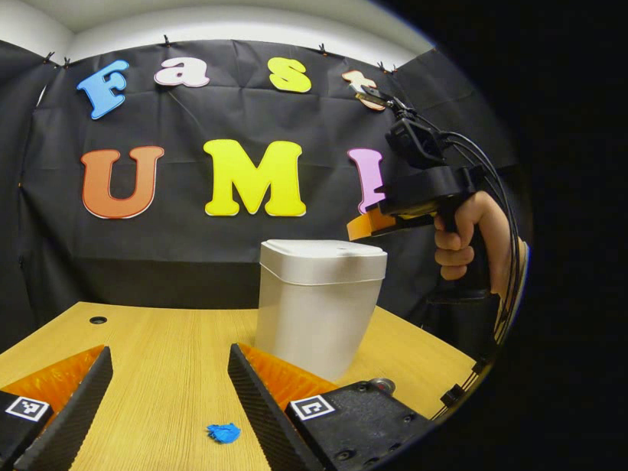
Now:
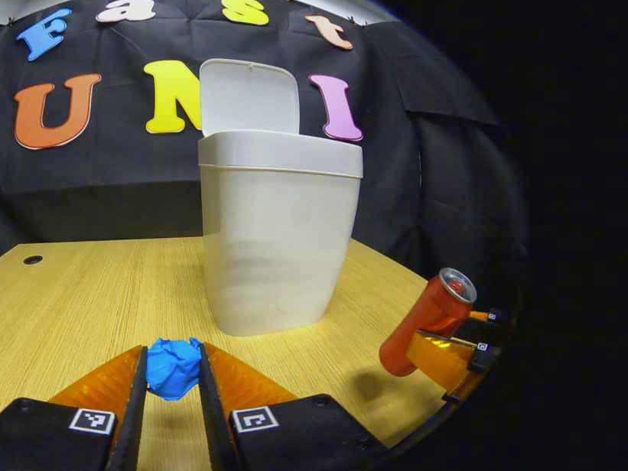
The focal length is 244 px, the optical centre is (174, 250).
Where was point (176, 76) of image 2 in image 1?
[232, 159]
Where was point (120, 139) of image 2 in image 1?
[182, 218]
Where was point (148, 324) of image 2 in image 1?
[212, 387]
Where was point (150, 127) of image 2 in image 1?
[209, 209]
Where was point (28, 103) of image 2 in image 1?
[95, 168]
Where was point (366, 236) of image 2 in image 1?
[389, 303]
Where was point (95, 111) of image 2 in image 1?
[159, 187]
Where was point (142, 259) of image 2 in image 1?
[200, 329]
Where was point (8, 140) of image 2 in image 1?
[75, 202]
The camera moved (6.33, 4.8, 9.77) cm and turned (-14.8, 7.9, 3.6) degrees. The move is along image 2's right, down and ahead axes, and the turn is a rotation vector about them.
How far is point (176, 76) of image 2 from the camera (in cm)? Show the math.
In image 1: (232, 159)
Lens distortion: too large to triangulate
Depth by eye: about 53.5 cm
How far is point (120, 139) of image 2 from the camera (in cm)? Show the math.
In image 1: (182, 218)
Lens distortion: too large to triangulate
Depth by eye: about 60.2 cm
